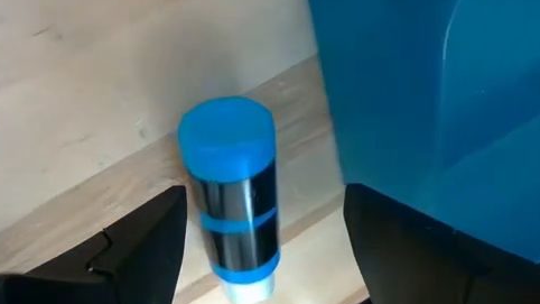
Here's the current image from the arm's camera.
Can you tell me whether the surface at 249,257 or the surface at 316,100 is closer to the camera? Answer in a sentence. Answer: Comparing how far the surface at 249,257 and the surface at 316,100 are from the camera, the nearer is the surface at 249,257.
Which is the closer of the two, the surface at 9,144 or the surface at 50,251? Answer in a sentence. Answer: Of the surface at 9,144 and the surface at 50,251, the lower depth value goes to the surface at 9,144.
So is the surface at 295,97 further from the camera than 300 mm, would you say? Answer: no
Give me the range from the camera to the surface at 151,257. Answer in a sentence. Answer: The camera sees the surface at 151,257 at a depth of 72 mm.
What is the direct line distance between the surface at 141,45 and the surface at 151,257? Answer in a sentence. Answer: The 3D distance between the surface at 141,45 and the surface at 151,257 comes to 72 mm.
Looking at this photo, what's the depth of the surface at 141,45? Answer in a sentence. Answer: The surface at 141,45 appears at a camera distance of 113 mm.
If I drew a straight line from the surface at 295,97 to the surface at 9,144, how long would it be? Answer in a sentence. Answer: A string stretched from the surface at 295,97 to the surface at 9,144 would measure 107 mm.
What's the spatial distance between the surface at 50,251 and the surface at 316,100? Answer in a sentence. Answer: The surface at 50,251 and the surface at 316,100 are 127 mm apart.
